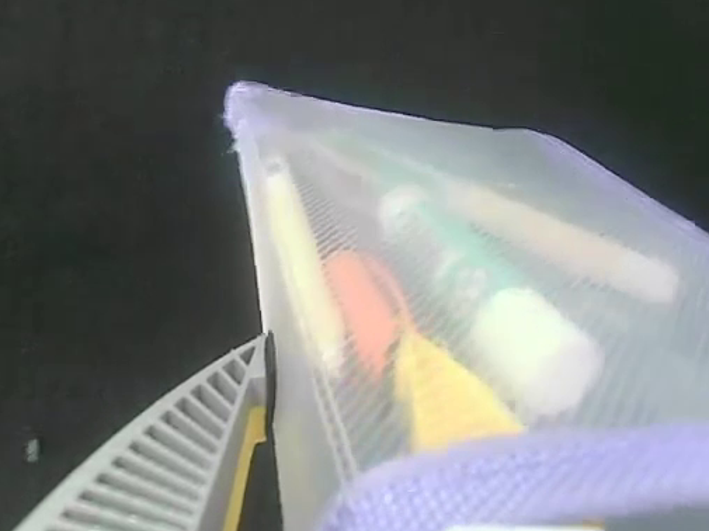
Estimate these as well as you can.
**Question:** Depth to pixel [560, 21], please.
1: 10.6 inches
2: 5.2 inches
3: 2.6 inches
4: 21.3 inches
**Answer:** 1

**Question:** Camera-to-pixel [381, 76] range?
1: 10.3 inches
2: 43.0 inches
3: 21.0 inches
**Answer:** 1

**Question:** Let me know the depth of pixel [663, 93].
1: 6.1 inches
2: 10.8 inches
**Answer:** 2

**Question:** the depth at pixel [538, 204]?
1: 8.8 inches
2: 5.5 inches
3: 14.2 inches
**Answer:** 1

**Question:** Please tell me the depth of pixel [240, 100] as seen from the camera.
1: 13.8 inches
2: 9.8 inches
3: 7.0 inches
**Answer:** 2

